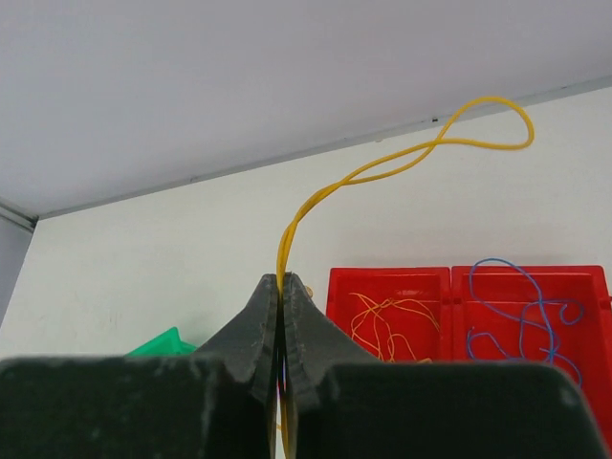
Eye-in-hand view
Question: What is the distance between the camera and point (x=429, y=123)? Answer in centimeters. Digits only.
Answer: 59.0

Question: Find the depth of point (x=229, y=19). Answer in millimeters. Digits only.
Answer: 461

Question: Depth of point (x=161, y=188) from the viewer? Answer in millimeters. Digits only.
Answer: 731

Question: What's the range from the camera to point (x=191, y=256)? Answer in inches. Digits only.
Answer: 24.7

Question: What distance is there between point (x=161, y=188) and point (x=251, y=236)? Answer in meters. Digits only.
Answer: 0.236

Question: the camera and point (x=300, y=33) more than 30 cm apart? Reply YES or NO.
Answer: YES

